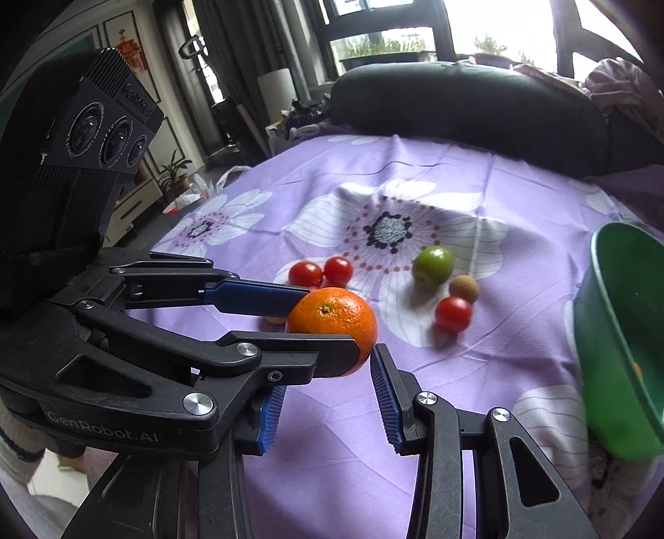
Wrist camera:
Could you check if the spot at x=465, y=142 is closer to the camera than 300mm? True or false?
false
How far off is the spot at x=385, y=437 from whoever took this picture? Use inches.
The spot at x=385, y=437 sits about 4.9in away.
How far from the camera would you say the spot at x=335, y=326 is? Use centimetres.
10.3cm or so.
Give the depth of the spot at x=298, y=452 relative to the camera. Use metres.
Roughly 0.124m.
